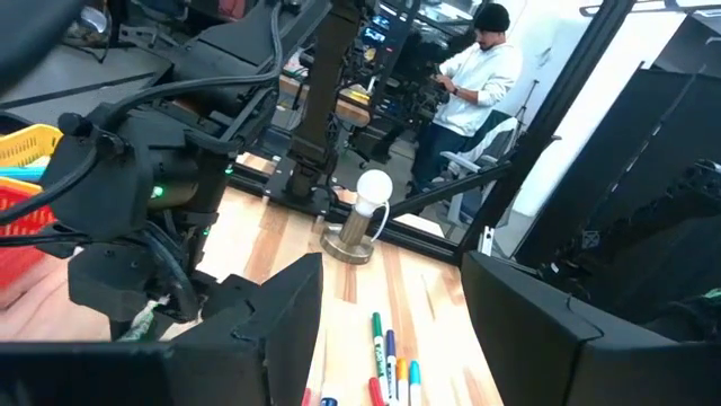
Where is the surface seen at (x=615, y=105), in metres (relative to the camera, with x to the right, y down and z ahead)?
(1.823, -0.727, 2.603)

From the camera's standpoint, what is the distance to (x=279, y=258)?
547 mm

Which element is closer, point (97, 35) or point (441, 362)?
point (441, 362)

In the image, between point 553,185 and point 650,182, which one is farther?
point 553,185

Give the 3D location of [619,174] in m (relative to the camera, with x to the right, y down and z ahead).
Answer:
(1.679, -0.211, 2.369)

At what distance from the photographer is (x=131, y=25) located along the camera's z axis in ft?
13.51

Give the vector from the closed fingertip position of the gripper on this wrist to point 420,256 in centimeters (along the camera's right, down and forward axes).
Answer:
(10.6, 8.2, 62.6)

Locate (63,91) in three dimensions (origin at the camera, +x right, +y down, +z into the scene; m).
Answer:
(-2.164, -0.828, 2.610)

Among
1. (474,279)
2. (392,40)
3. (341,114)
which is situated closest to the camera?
(474,279)

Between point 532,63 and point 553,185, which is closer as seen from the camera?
point 553,185

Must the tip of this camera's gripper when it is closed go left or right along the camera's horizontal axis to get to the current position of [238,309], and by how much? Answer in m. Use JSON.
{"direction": "left", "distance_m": 0.034}

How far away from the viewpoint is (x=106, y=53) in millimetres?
3658

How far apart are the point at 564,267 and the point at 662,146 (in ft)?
6.42

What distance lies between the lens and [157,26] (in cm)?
415.8

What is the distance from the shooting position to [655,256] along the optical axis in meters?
2.00

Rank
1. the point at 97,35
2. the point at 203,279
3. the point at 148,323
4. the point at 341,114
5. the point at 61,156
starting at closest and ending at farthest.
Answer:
the point at 61,156 → the point at 148,323 → the point at 203,279 → the point at 341,114 → the point at 97,35

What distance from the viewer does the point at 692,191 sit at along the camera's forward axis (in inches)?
23.89

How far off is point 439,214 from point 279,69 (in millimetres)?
2037

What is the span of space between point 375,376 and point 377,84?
2.31 m

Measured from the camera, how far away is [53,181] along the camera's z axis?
0.21 metres

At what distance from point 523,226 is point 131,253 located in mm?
3451

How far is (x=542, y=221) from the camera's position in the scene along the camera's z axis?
2.95m

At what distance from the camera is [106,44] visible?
3594mm

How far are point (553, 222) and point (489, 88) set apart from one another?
4.310 ft

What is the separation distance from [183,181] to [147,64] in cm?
451.1

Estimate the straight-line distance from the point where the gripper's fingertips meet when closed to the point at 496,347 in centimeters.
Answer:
3.5

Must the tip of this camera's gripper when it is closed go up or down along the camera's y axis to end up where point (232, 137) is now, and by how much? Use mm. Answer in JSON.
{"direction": "up", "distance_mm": 68}
